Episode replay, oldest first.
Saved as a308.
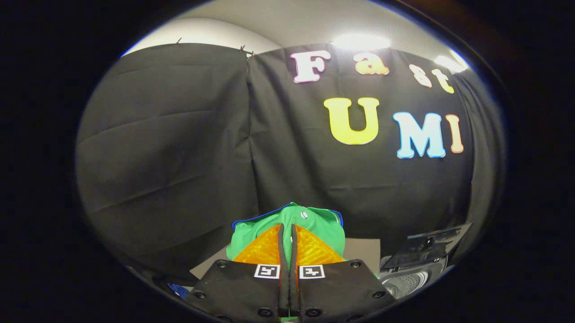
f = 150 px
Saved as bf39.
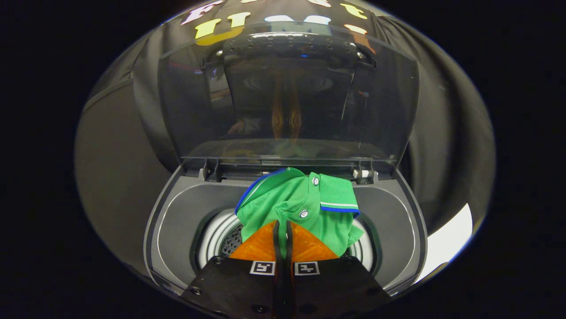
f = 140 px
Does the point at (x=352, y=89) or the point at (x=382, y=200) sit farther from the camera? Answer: point at (x=382, y=200)
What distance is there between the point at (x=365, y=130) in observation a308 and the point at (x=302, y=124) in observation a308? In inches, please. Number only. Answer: 14
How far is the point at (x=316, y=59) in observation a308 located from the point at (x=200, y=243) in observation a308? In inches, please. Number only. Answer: 57
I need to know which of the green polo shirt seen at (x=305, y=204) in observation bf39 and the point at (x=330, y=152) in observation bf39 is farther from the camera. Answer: point at (x=330, y=152) in observation bf39
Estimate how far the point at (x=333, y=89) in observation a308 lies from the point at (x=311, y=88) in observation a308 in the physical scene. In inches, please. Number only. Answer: 5
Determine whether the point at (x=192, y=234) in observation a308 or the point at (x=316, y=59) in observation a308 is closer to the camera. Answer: point at (x=192, y=234) in observation a308
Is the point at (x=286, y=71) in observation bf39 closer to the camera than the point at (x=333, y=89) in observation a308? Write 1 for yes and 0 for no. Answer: 1
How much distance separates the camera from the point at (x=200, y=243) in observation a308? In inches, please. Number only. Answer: 24
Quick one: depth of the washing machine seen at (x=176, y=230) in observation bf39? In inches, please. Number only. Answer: 5
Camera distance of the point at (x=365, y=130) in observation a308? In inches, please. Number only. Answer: 29
